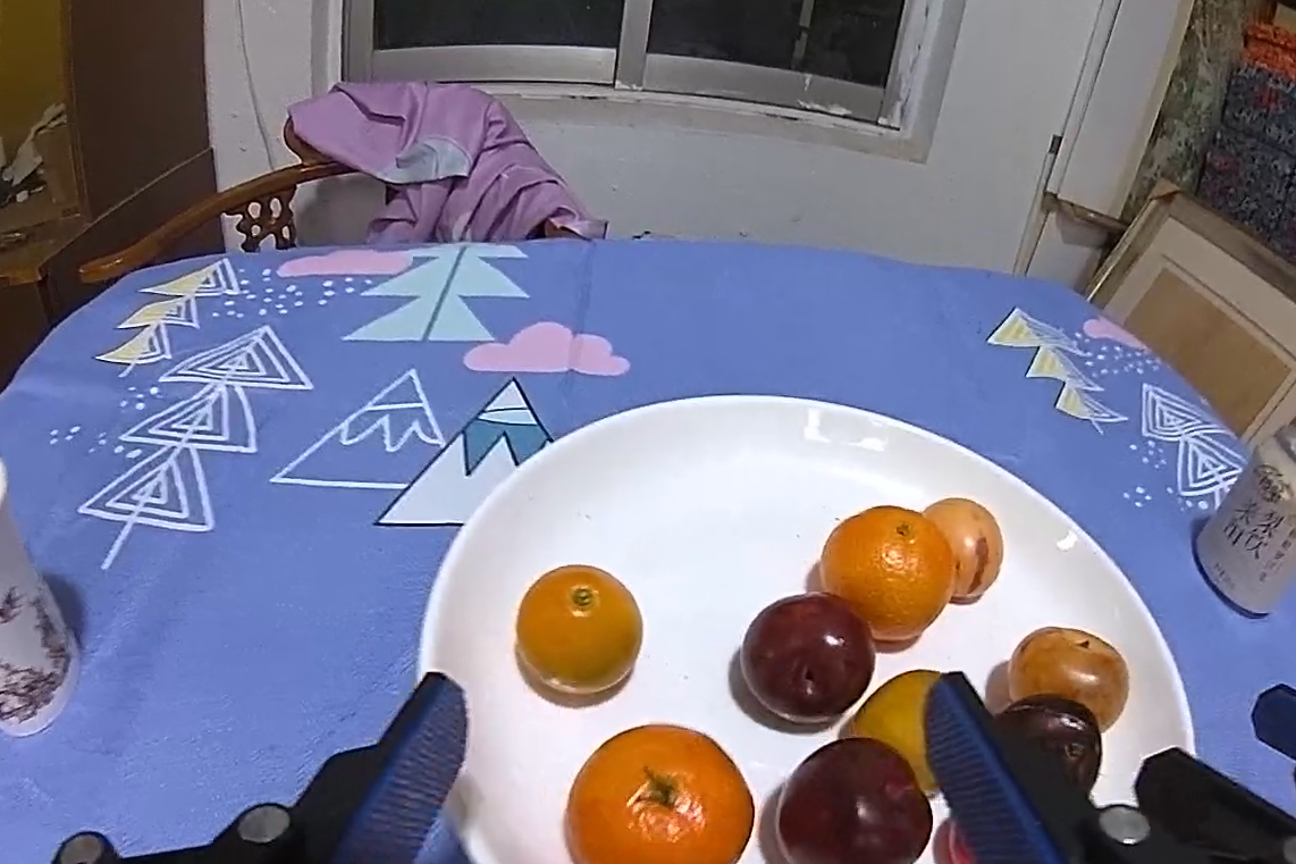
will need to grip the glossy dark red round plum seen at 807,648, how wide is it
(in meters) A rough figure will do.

I'd estimate 0.04 m.

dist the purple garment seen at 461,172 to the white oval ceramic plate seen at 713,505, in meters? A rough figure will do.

0.79 m

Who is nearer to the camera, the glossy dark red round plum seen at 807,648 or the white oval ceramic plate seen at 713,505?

The glossy dark red round plum is closest.

